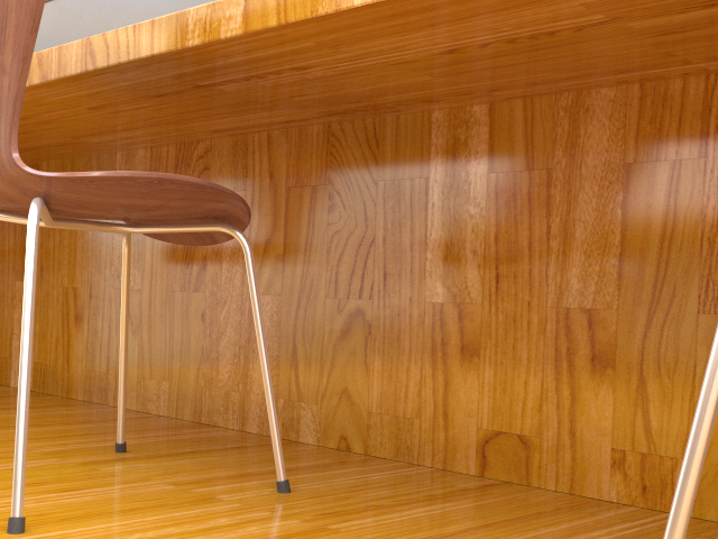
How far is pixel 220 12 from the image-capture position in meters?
1.21

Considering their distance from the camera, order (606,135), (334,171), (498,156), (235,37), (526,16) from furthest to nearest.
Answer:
(334,171), (498,156), (606,135), (235,37), (526,16)

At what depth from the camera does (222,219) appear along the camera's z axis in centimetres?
136

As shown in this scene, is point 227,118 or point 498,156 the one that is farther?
point 227,118

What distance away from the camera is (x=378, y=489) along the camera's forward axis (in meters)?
1.35

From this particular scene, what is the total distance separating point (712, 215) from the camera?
1214 millimetres

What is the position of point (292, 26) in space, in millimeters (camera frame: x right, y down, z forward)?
(-73, -269, 1128)

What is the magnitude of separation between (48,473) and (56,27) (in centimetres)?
149

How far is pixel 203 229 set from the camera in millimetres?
1349

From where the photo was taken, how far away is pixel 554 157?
4.57 feet

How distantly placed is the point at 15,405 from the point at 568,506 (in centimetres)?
136

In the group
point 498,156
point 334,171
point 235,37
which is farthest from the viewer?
point 334,171

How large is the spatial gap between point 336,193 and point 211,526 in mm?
751

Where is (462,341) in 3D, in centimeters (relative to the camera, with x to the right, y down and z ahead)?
(16, 11, 150)

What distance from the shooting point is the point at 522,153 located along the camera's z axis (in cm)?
144

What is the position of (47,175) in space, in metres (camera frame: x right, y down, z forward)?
(-0.35, -0.10, 1.15)

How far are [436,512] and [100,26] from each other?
1641 mm

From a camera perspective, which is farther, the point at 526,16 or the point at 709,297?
the point at 709,297

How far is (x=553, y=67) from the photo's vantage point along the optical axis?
1244 mm

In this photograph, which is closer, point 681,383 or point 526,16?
point 526,16

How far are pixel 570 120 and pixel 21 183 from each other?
0.72 meters

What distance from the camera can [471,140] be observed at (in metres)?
1.51

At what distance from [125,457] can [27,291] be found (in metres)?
0.51
